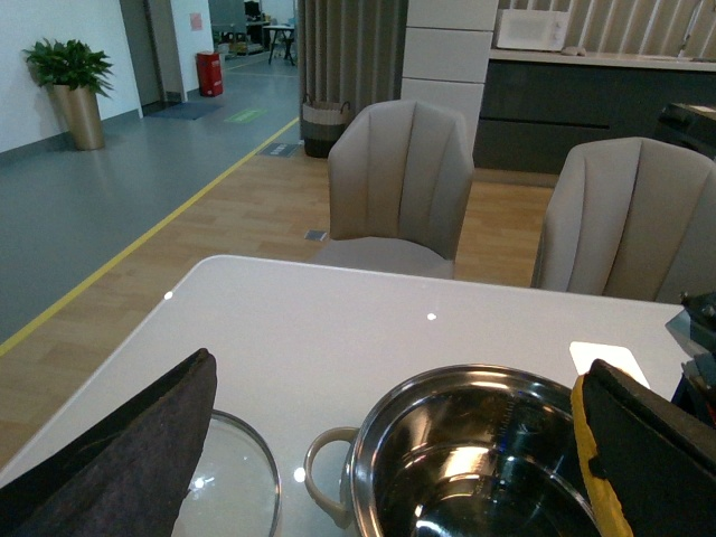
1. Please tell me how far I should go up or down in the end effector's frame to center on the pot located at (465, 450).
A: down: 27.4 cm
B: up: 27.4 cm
A
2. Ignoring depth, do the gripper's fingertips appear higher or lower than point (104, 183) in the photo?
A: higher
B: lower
B
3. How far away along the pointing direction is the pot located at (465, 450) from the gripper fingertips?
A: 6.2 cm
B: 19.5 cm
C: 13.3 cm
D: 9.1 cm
B
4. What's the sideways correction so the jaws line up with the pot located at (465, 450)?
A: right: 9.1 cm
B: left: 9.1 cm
A
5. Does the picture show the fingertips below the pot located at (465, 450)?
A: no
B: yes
A
